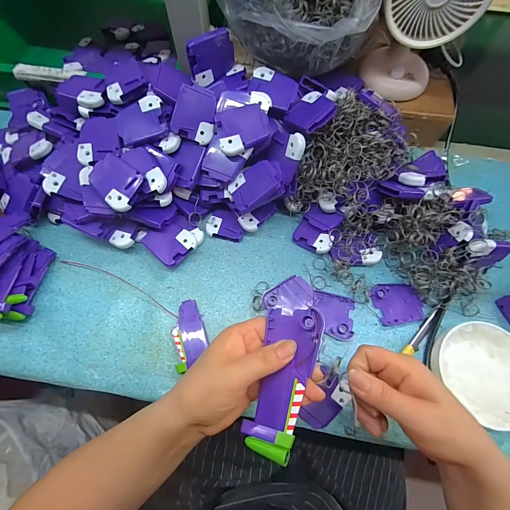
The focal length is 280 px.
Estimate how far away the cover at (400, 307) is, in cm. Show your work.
Edges: (372, 303), (423, 304)
Actual size ≈ 6.4 cm
Size in pixels = √((423 − 372)² + (304 − 303)²) = 51 px
Distance from the camera = focal length × actual size ÷ size in pixels = 280 × 6.4 ÷ 51 = 35.1 cm
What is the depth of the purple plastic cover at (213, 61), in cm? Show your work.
Edges: (203, 34), (217, 80)
Actual size ≈ 6.0 cm
Size in pixels = √((217 − 203)² + (80 − 34)²) = 48 px
Distance from the camera = focal length × actual size ÷ size in pixels = 280 × 6.0 ÷ 48 = 35.0 cm
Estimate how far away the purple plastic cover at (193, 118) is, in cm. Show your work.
Edges: (205, 88), (188, 139)
Actual size ≈ 6.6 cm
Size in pixels = √((205 − 188)² + (139 − 88)²) = 54 px
Distance from the camera = focal length × actual size ÷ size in pixels = 280 × 6.6 ÷ 54 = 34.2 cm
